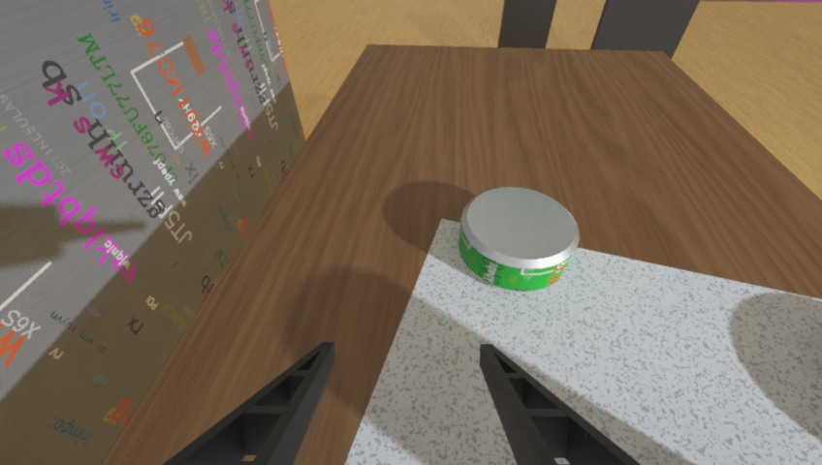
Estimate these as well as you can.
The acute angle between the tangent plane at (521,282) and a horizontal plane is 90 degrees.
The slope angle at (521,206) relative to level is 0 degrees.
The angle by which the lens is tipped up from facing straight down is 45 degrees.
